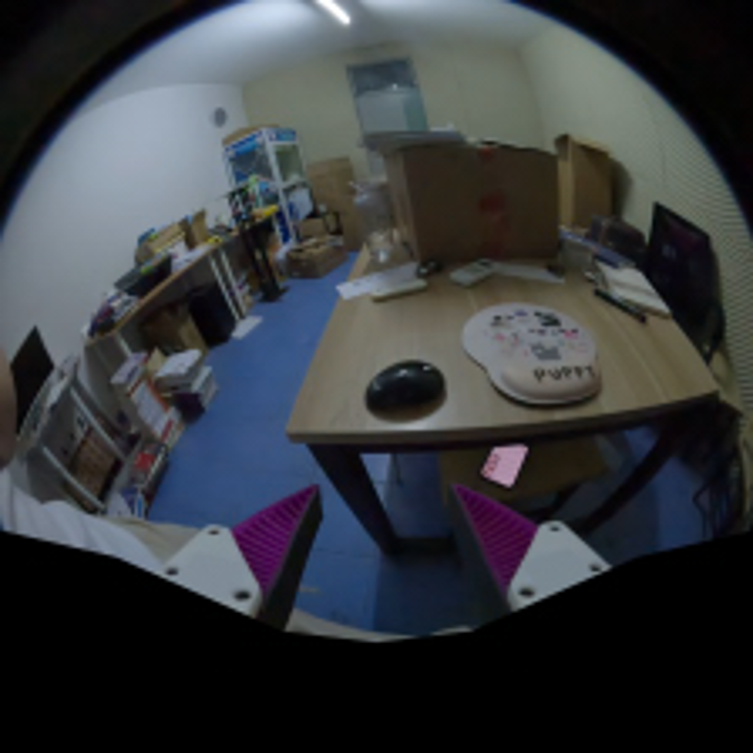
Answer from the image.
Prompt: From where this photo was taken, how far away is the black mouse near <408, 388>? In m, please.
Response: About 0.358 meters.

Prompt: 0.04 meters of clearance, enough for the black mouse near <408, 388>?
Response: No.

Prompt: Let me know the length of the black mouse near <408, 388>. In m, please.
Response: About 0.102 meters.

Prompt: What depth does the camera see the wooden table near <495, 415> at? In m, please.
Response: About 0.333 meters.

